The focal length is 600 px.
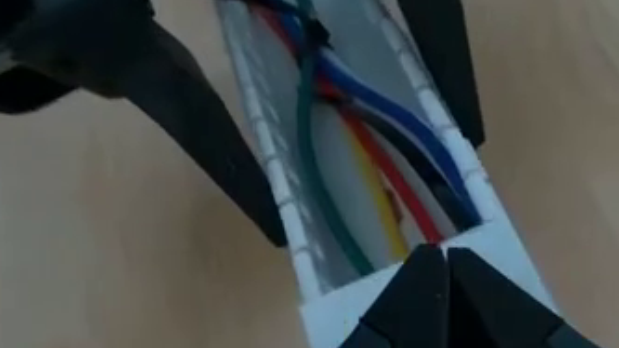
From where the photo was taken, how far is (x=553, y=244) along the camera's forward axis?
176 mm

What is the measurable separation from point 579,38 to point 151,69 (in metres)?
0.145

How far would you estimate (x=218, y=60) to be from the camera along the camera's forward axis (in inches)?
10.42

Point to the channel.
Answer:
[339, 149]

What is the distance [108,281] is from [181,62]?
4.14 inches

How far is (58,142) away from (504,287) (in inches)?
9.43

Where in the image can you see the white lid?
[339,324]

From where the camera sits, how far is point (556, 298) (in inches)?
6.63

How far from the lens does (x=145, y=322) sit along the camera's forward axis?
8.55 inches

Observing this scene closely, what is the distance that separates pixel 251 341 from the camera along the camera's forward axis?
199 mm

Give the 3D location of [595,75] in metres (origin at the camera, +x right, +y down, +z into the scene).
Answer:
(0.098, -0.034, 0.197)

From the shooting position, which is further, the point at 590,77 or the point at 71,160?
the point at 71,160

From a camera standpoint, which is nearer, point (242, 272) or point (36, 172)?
point (242, 272)

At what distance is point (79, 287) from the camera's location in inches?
9.26

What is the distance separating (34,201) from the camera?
265 millimetres

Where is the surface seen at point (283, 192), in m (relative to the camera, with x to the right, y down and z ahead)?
(-0.006, 0.005, 0.152)

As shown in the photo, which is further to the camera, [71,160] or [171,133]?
[71,160]

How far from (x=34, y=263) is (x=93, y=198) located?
33mm

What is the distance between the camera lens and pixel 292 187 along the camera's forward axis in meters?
0.156
